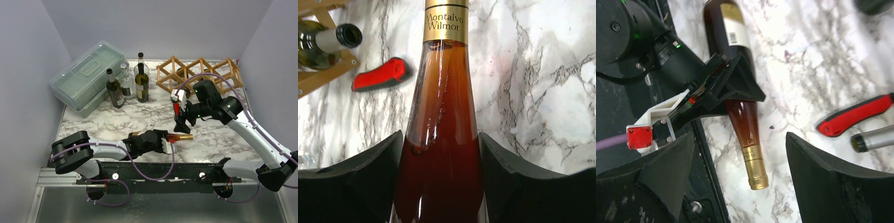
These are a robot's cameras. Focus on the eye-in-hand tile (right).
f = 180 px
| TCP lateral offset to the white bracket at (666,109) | Left by 0.075 metres |
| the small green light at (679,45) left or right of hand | Left |
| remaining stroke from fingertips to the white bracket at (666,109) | 0.039 metres |
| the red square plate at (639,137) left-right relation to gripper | Left |
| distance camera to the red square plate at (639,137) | 0.157 metres |
